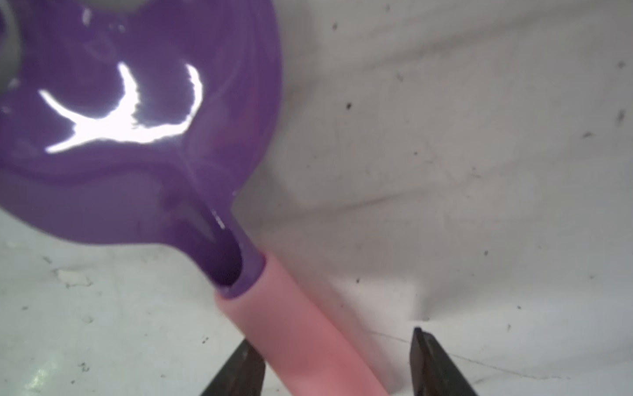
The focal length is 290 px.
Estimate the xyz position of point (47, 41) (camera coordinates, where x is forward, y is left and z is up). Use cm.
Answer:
(5.6, 4.9, 2.7)

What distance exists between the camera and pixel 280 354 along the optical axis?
0.08 m

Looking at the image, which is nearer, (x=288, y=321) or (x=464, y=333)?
(x=288, y=321)

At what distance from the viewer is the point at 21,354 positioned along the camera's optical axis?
11.3 centimetres

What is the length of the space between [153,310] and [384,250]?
7.6 cm

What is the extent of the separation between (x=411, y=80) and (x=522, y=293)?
8.0 cm

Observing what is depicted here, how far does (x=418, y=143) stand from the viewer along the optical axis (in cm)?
6.7

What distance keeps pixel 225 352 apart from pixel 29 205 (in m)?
0.07

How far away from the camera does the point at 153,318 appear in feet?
0.34

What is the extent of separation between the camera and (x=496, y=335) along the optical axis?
107 mm

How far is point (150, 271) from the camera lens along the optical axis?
9.1 centimetres

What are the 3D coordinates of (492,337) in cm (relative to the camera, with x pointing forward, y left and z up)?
(10.8, -6.6, -4.8)

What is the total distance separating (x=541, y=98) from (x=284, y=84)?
56 mm

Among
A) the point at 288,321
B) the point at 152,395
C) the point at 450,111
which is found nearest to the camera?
the point at 450,111

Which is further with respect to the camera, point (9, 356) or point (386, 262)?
point (9, 356)

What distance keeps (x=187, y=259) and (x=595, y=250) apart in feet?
0.40

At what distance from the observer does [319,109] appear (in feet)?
0.21

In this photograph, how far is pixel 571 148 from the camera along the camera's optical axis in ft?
0.22

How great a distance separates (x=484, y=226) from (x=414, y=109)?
0.133 feet

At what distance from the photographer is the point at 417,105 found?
0.204 ft

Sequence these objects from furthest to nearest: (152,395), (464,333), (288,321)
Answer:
(152,395) > (464,333) > (288,321)

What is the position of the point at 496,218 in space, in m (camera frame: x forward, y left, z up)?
(0.079, -0.050, -0.005)
